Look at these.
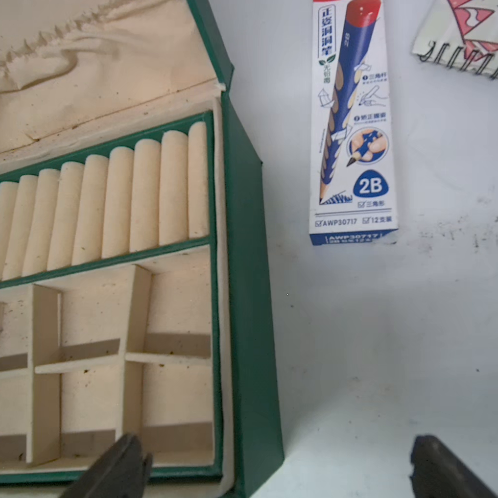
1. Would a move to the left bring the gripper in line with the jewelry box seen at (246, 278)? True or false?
True
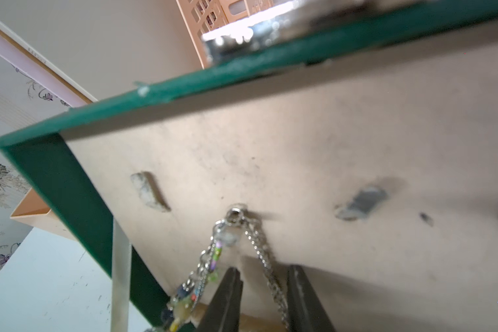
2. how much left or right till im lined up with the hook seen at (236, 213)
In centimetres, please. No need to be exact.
For the hook seen at (236, 213): 1 centimeter left.
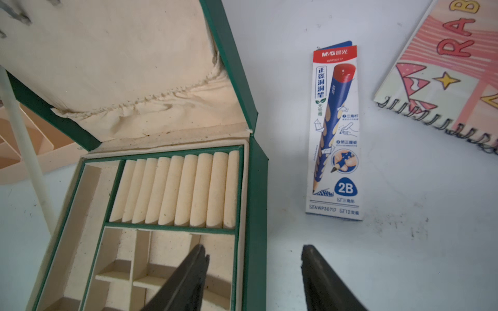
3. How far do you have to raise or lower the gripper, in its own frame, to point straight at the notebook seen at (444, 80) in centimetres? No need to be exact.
Moving 7 centimeters up aligns it.
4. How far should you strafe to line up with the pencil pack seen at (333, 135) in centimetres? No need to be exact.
About 8 centimeters right, I think.
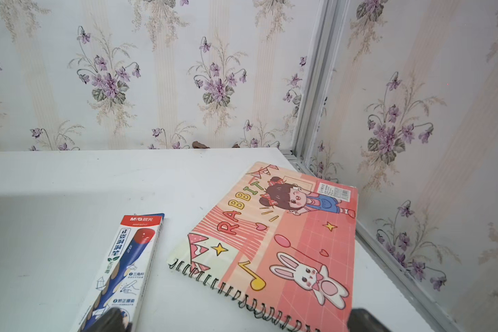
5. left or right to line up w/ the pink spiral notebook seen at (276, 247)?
The answer is right.
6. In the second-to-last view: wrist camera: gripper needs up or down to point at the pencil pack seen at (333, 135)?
Direction: up.
